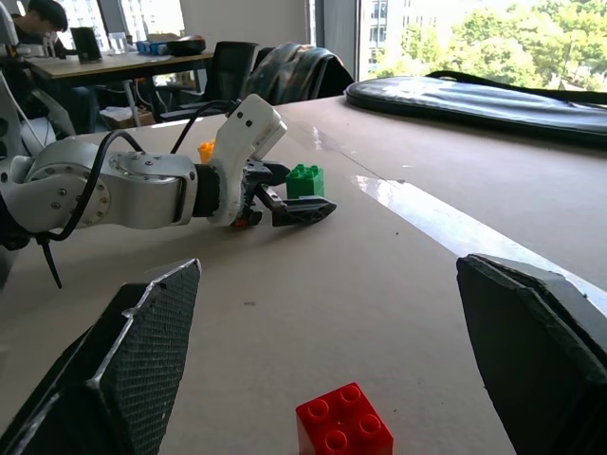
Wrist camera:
Relative to point (457, 94), how far back does point (290, 75) sit (centimetres)? Leave out the unit.
Answer: 30.4
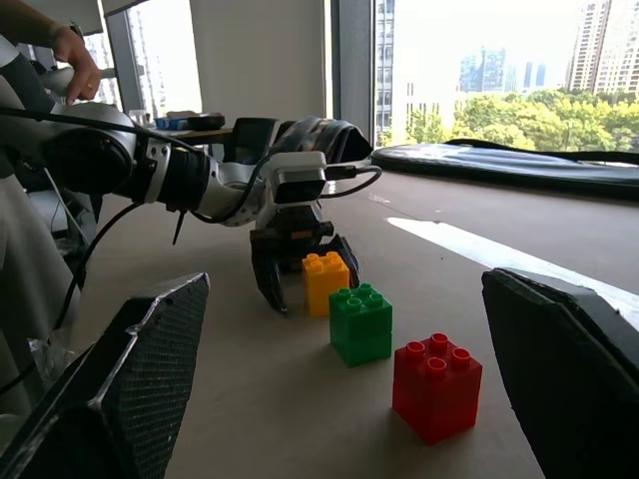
Relative to point (457, 436), how far back does point (234, 177) sit (centimetres)? Leave out the unit.
Answer: 21.0
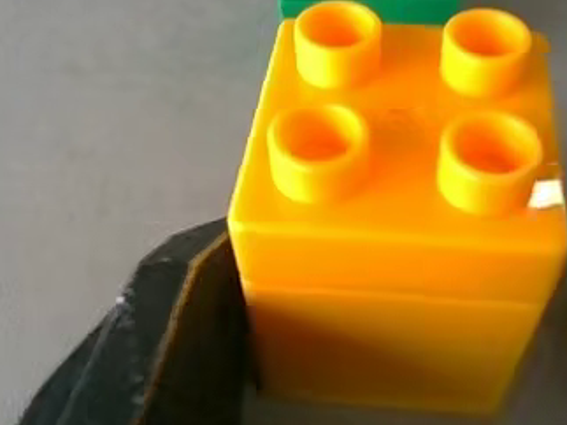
Relative to point (539, 216), how far back does point (92, 264) sit (centimetres)? Leave out the unit.
Answer: 4.0
